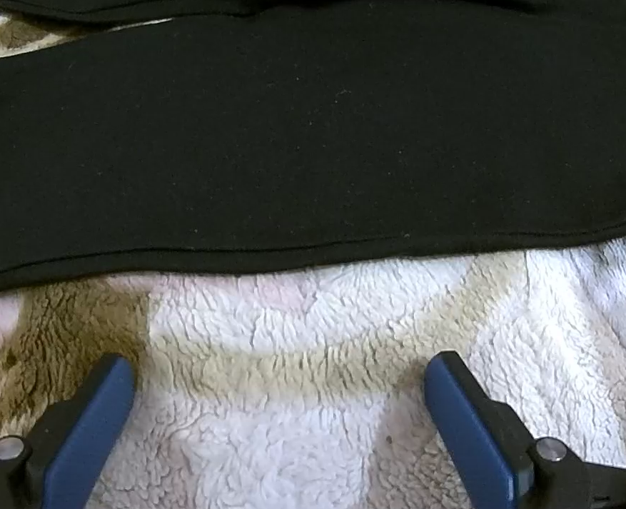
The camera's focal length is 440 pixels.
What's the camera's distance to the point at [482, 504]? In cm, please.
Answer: About 7.2 centimeters from the camera.
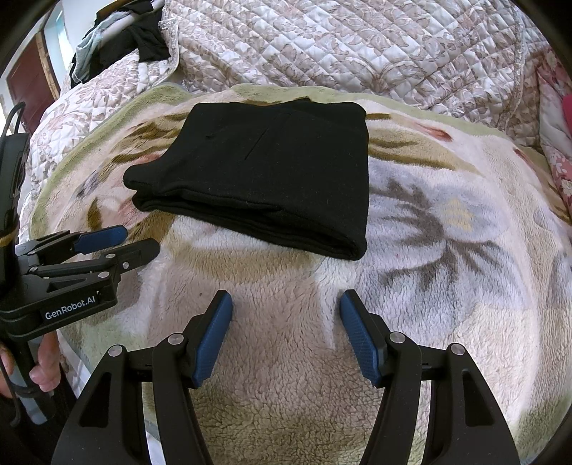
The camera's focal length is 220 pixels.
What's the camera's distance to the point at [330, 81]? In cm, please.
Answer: About 32.2 centimeters from the camera.
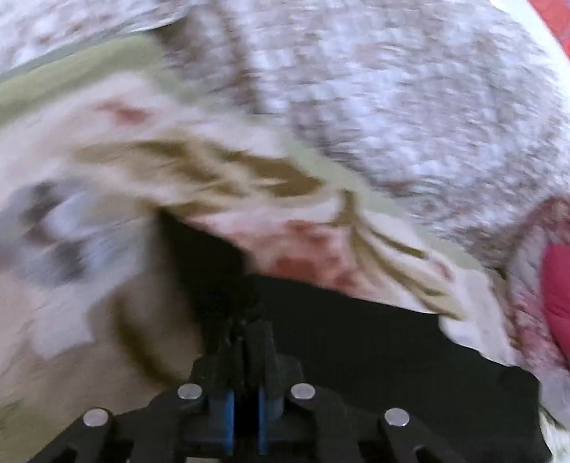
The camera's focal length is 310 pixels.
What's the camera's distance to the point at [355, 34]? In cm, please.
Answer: About 36.5 centimeters from the camera.
